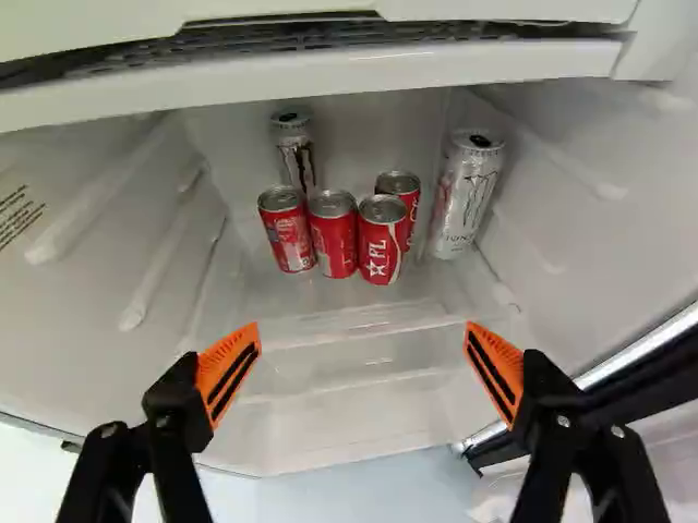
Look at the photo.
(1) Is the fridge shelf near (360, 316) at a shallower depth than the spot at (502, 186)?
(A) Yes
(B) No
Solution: (B) No
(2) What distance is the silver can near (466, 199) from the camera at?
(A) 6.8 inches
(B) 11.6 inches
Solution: (B) 11.6 inches
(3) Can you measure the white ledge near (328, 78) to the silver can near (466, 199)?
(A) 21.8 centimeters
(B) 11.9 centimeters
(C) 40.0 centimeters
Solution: (A) 21.8 centimeters
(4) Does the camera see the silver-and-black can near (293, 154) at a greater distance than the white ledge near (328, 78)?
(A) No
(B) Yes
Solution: (B) Yes
